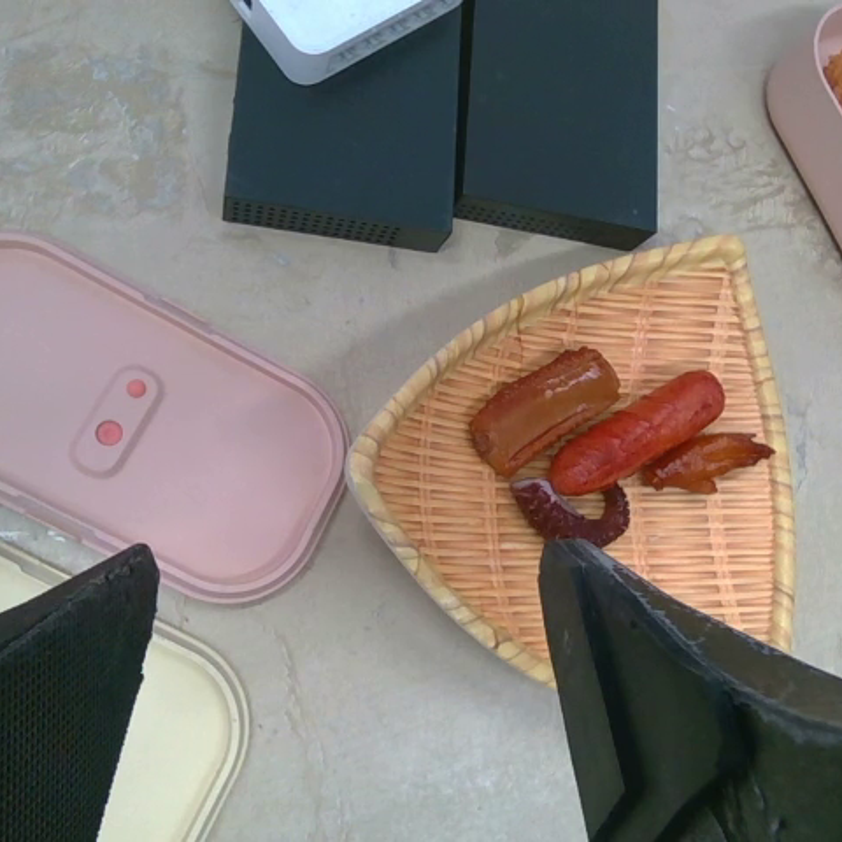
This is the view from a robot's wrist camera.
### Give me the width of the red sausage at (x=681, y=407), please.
About 2.6 centimeters, judging by the image.

